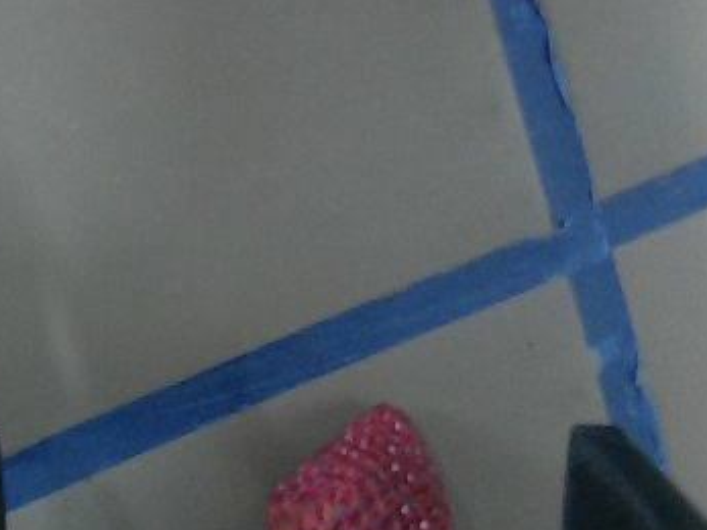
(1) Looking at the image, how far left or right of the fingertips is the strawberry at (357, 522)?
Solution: 11 mm right
